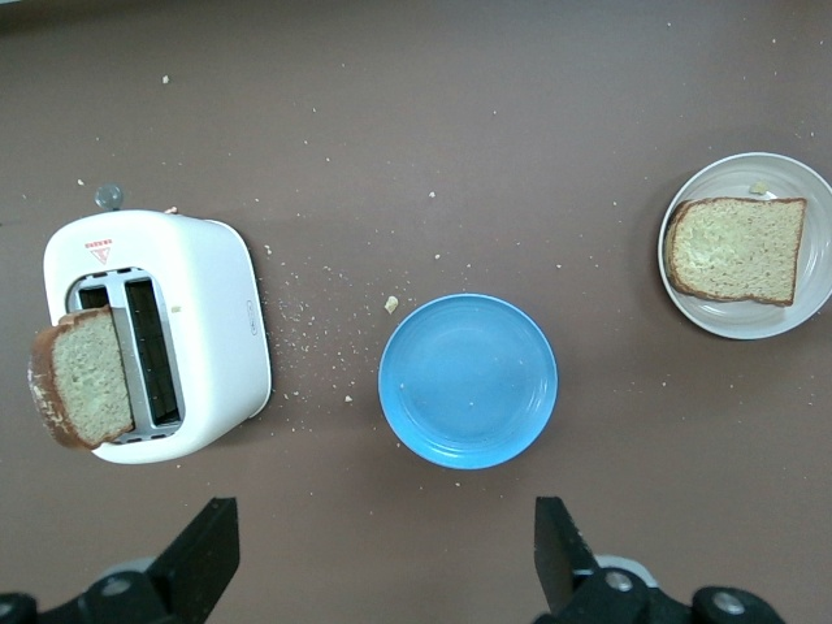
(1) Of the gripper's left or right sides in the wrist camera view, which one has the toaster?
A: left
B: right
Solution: A
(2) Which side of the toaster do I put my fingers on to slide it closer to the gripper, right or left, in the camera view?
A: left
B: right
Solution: A
